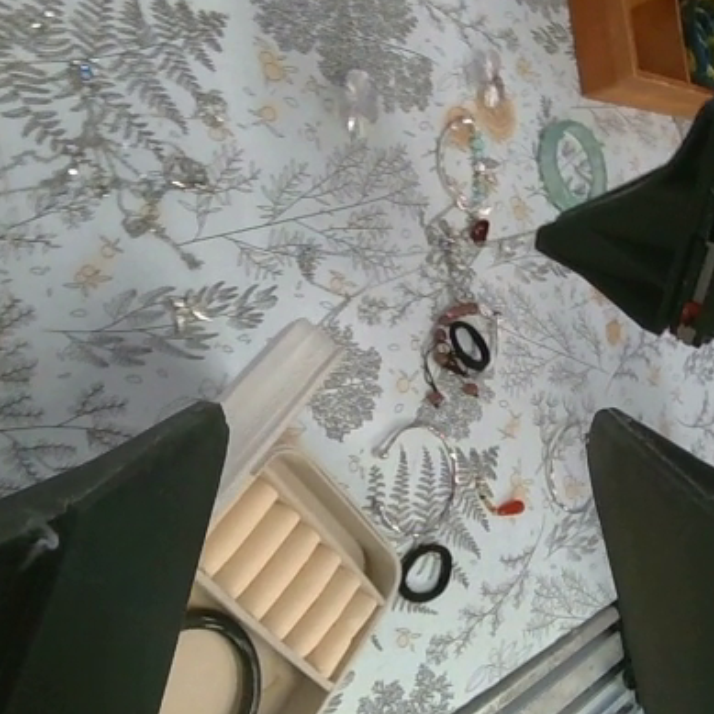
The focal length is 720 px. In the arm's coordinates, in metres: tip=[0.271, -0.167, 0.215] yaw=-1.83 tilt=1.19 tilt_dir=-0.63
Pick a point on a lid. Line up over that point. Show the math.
Lid: at (267, 399)
Spot straight below the gripper: (78, 436)
Offset right in the image ≈ 0.019 m
Offset up in the image ≈ 0.009 m
Image right, in the arm's axes = (cos(yaw), sin(yaw)) = (cos(-1.83), sin(-1.83)) = (-0.256, -0.967)
Image up, in the arm's axes = (-sin(yaw), cos(yaw)) = (0.967, -0.256)
Move = offset right * image right + offset up * image up = 0.019 * (-0.256, -0.967) + 0.009 * (0.967, -0.256) = (0.004, -0.021) m
New position = tip + move = (0.271, -0.167) + (0.004, -0.021) = (0.275, -0.188) m
Distance to move = sqrt(0.004^2 + (-0.021)^2) = 0.021 m
Already lined up (within 0.02 m)? 0.021 >= 0.02, so no
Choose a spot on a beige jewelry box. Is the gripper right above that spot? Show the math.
Beige jewelry box: at (294, 564)
Spot straight below the gripper: (78, 436)
Offset right in the image ≈ 0.094 m
Offset up in the image ≈ -0.059 m
Image right, in the arm's axes = (cos(yaw), sin(yaw)) = (cos(-1.83), sin(-1.83)) = (-0.256, -0.967)
Image up, in the arm's axes = (-sin(yaw), cos(yaw)) = (0.967, -0.256)
Move = offset right * image right + offset up * image up = 0.094 * (-0.256, -0.967) + (-0.059) * (0.967, -0.256) = (-0.081, -0.076) m
New position = tip + move = (0.271, -0.167) + (-0.081, -0.076) = (0.190, -0.243) m
Distance to move = sqrt((-0.081)^2 + (-0.076)^2) = 0.111 m
Lined up (within 0.02 m)? 0.111 >= 0.02, so no
